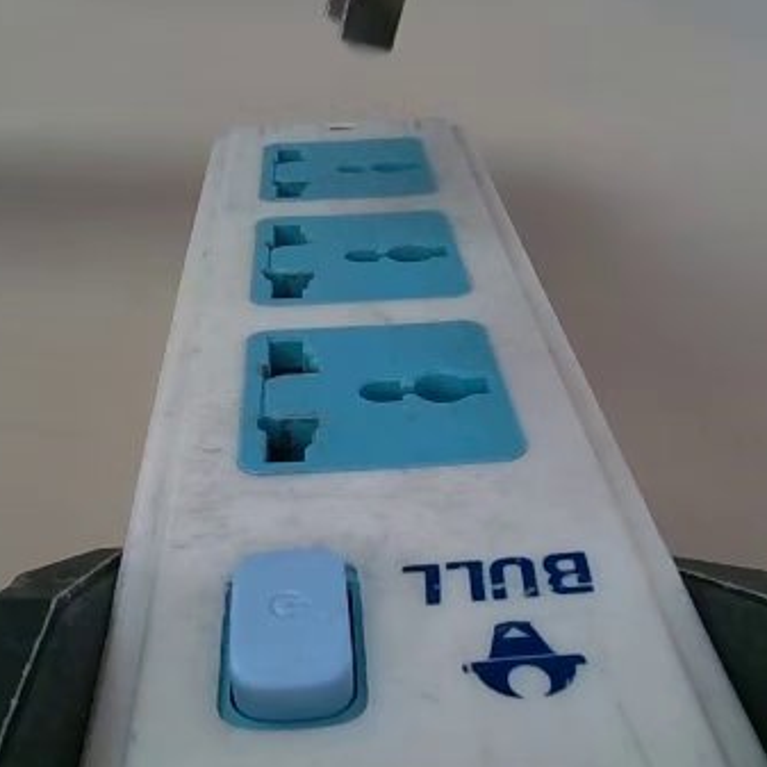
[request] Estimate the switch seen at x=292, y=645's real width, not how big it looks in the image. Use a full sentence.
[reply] For the switch seen at x=292, y=645, the width is 10 millimeters.
